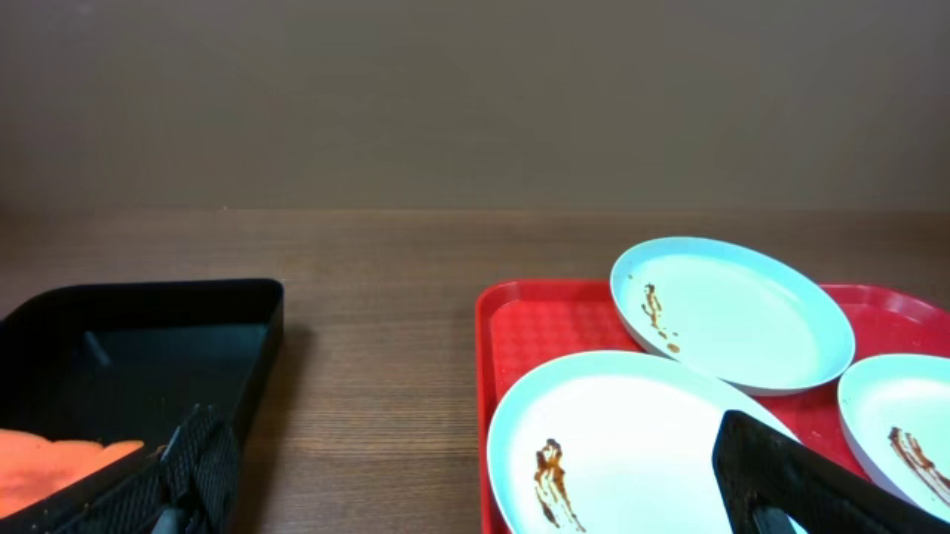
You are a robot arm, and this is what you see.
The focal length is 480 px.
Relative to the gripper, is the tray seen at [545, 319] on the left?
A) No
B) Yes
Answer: A) No
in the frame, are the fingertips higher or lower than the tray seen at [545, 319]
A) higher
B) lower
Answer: B) lower
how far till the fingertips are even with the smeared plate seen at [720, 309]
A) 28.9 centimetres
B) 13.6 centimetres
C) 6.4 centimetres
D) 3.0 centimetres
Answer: A) 28.9 centimetres
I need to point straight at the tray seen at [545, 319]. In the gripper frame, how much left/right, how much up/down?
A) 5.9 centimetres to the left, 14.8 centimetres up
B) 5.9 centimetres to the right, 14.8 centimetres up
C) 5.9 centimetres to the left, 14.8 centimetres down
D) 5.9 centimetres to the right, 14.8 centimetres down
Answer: D) 5.9 centimetres to the right, 14.8 centimetres down
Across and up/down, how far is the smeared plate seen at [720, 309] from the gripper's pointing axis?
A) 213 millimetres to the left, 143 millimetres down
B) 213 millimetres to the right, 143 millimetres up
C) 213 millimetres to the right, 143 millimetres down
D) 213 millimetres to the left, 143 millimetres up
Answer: C) 213 millimetres to the right, 143 millimetres down
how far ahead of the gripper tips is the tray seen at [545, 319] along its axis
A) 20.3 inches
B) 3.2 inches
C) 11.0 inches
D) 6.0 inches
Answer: C) 11.0 inches
